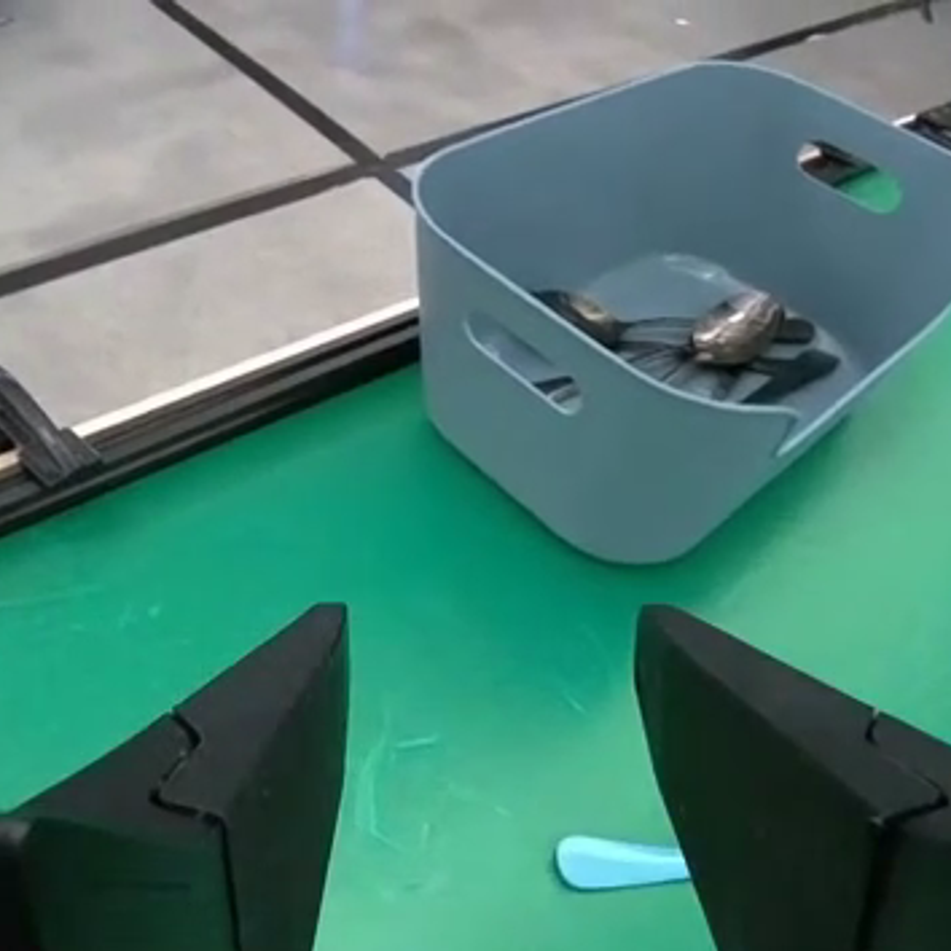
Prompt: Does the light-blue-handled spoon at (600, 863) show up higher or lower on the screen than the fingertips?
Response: lower

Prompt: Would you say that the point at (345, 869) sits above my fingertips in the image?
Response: nope

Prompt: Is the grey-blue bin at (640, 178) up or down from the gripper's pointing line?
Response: up

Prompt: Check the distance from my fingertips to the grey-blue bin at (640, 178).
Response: 43.2 centimeters

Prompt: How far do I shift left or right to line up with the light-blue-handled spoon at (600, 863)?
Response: 5.2 centimeters right

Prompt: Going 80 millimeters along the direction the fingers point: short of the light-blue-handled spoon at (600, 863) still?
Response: yep

